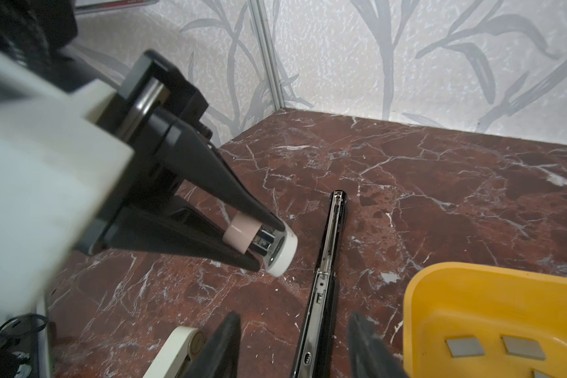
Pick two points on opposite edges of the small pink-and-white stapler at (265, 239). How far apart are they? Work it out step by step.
Actual span ≈ 4.1 cm
Endpoints: (233, 217), (292, 258)
Span in pixels = sqrt((292 - 233)^2 + (258 - 217)^2) = 72 px
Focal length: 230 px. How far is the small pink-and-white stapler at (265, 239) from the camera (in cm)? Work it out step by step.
Depth = focal length * actual span / span in pixels = 230 * 4.1 / 72 = 13.1 cm
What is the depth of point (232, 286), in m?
0.315
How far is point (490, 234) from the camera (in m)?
0.292
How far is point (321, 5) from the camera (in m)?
0.564
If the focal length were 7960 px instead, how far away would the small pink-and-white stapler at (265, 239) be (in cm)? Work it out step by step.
Depth = focal length * actual span / span in pixels = 7960 * 4.1 / 72 = 453.3 cm
